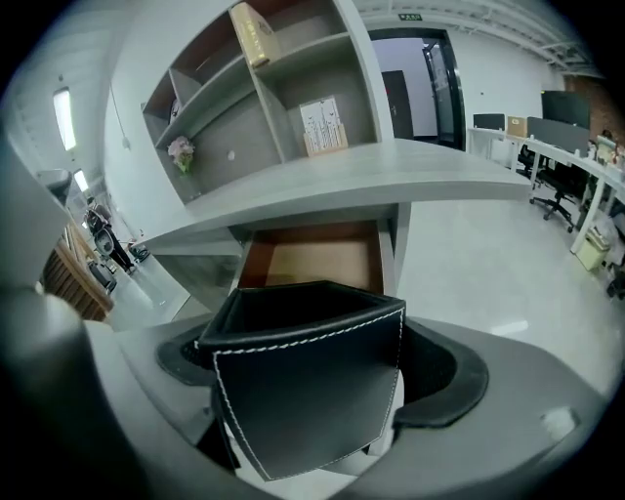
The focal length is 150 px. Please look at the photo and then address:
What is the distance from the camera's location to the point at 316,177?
12.0 cm

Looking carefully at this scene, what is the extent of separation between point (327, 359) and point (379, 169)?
0.431 ft

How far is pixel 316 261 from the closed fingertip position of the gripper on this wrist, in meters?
0.12

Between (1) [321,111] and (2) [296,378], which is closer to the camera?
(2) [296,378]

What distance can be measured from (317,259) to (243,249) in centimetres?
11.4

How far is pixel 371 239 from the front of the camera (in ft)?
0.69

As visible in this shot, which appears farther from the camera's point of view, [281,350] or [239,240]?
[239,240]

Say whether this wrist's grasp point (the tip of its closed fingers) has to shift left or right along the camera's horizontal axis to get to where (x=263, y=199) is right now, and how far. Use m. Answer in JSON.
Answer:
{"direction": "left", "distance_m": 0.032}

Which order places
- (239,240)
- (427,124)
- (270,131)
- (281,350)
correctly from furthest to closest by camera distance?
(427,124) → (270,131) → (239,240) → (281,350)

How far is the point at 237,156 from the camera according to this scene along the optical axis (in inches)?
21.11

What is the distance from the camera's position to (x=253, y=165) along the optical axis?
0.55m

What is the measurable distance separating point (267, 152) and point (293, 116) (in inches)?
6.63

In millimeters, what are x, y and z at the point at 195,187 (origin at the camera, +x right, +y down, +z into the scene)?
(-573, -274, 586)

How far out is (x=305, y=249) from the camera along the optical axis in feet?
0.80

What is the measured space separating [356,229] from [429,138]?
375.3 cm

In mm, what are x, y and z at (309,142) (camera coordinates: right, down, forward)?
(-10, -262, 336)

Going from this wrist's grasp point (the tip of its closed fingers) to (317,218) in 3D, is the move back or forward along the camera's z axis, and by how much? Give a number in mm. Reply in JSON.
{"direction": "forward", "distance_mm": 63}

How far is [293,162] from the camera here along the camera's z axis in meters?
0.33

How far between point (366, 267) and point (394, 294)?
7.3 cm

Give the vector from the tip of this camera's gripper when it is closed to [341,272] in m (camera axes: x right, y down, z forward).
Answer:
(0.046, -0.013, 0.095)

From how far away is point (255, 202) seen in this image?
4.28 inches

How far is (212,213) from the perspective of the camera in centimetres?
13.8

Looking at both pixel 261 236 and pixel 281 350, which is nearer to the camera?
pixel 281 350

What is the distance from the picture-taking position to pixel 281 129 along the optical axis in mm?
361

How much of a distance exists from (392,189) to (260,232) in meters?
0.20

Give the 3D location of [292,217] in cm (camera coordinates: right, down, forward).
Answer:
(-2.4, -3.2, 17.2)

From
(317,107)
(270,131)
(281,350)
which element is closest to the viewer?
(281,350)
